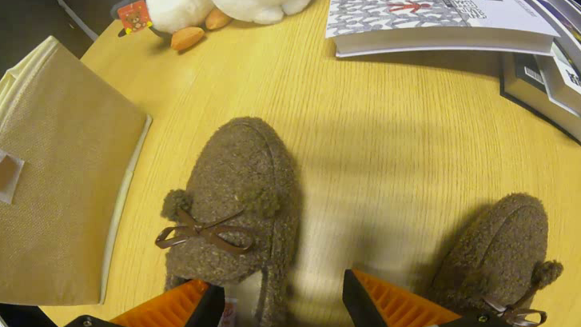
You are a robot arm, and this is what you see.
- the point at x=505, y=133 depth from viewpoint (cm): 19.6
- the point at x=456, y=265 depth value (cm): 13.4
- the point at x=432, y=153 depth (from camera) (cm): 20.7
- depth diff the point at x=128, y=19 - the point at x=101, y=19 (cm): -33.4
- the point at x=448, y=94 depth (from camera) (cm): 22.3
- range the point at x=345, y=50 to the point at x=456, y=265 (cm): 24.6
